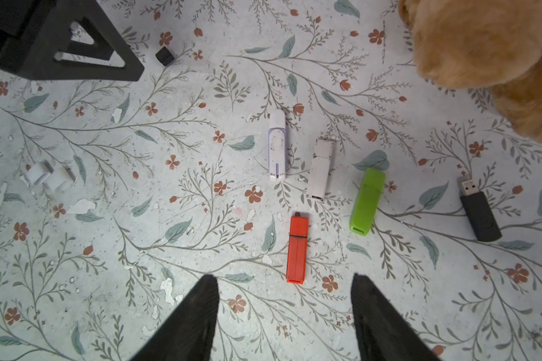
Prompt: which closer to fingertip, the red drive located at <297, 250> or the lilac-white drive located at <277, 145>
Response: The red drive.

Prompt: The black usb drive located at <480, 214>: how far in front of the fingers, along the direction the hand points? Roughly is fine.
Response: 100 millimetres forward.

Prompt: Is the white drive located at <322, 168> leftward or rightward of the gripper?
Response: From what I can see, right.

Prompt: Would the gripper still be short of the white drive located at <322, 168> after advancing 60 millimetres in the direction it points?
Response: yes

Prompt: Is the green drive located at <368, 200> less than 200 millimetres from the gripper's fingertips?
Response: yes

Prompt: Identify whether the black usb drive located at <480, 214> is left or right of the gripper in the image.
Response: right

